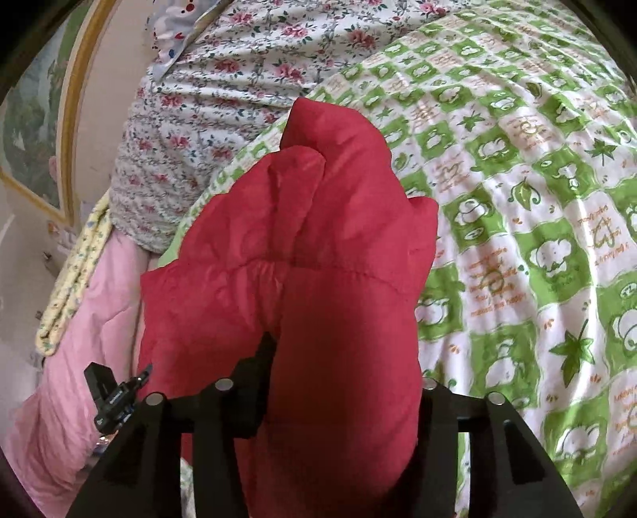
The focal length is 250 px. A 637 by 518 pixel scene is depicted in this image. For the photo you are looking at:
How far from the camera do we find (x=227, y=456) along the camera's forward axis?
48mm

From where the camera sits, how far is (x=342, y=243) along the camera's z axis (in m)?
0.10

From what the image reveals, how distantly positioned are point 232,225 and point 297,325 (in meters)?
0.11

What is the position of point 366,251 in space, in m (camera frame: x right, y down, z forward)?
(0.017, -0.009, 0.096)

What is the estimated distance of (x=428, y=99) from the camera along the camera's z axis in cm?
20.0

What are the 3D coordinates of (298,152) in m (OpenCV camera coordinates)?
(-0.016, -0.081, 0.150)

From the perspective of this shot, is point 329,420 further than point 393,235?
No

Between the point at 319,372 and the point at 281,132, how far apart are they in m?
0.45

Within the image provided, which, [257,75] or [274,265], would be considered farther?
[257,75]

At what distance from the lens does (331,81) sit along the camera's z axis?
1.072 feet

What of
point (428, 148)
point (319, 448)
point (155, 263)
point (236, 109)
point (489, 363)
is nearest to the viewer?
point (319, 448)

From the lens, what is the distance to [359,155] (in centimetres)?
12.9

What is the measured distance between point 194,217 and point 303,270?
0.63 metres

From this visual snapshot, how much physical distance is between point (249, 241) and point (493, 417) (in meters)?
0.16

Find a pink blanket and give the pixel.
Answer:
(80, 318)

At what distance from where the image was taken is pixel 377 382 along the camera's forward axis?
0.228ft

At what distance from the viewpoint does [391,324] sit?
8.2 centimetres

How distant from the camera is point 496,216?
4.81 inches
